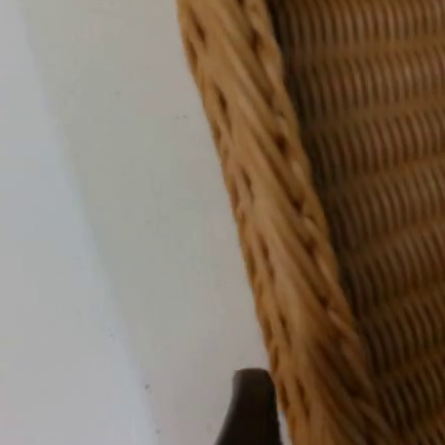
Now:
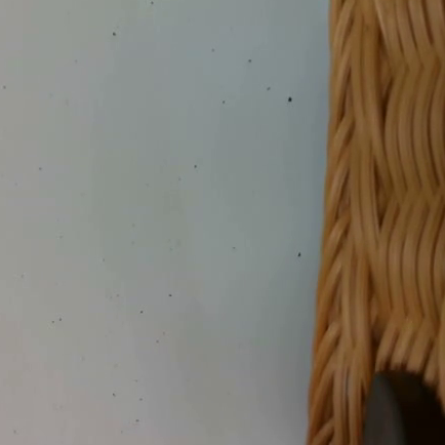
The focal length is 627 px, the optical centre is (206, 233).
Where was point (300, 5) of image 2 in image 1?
out of view
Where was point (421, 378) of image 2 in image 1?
on the gripper
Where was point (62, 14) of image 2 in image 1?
out of view
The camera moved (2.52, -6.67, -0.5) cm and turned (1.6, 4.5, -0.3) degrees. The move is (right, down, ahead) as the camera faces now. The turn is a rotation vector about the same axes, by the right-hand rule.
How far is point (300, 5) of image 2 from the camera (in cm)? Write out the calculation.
Match in image 1: out of view, so can't triangulate
Estimated depth ≈ 28.8 cm
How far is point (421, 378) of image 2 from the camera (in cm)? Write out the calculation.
Match in image 1: it moves with the camera, so can't triangulate
Estimated depth ≈ 10.9 cm
